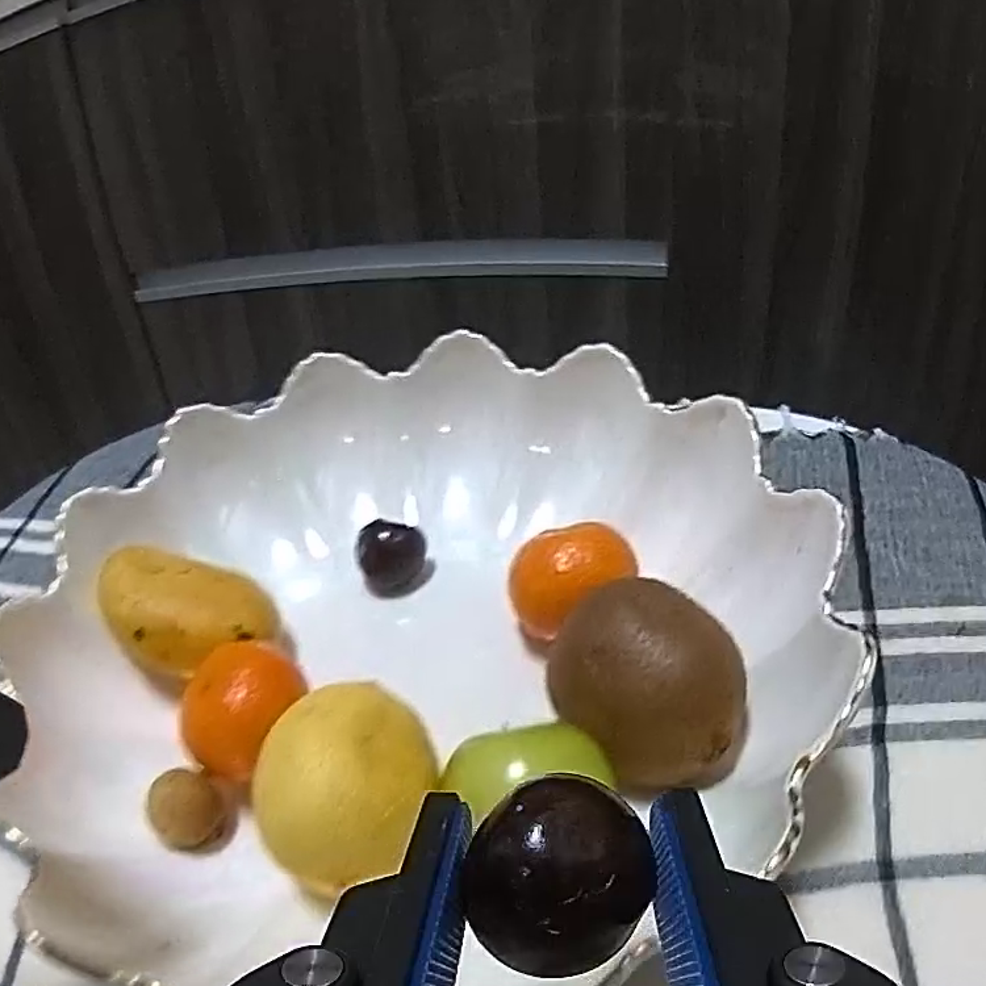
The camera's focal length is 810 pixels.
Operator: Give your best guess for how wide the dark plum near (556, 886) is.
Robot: about 2.6 centimeters
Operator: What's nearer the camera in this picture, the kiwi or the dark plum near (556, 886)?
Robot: the dark plum
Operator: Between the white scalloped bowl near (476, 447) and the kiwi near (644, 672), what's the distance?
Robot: about 15.1 centimeters
